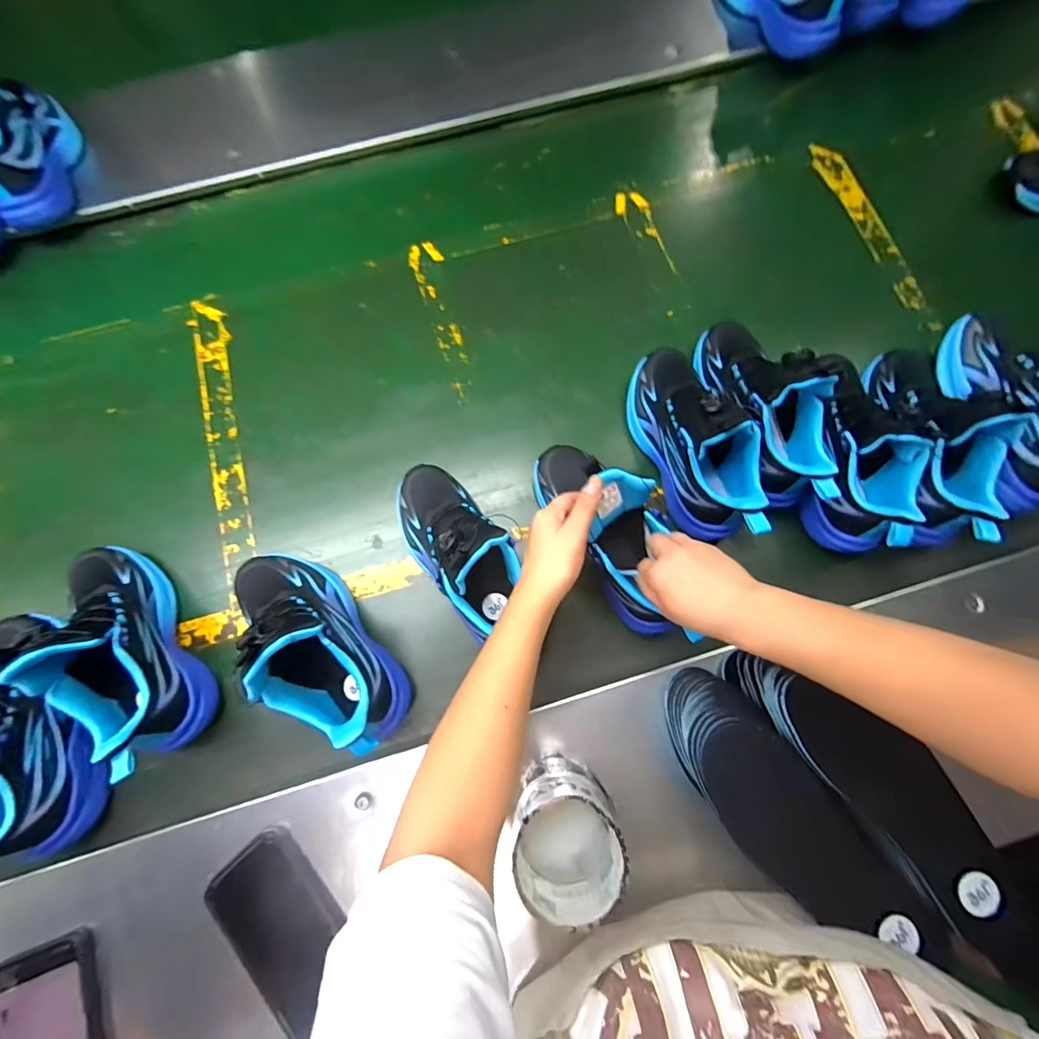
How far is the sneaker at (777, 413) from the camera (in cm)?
49.1
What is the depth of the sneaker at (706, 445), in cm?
48.3
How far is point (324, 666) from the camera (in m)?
0.386
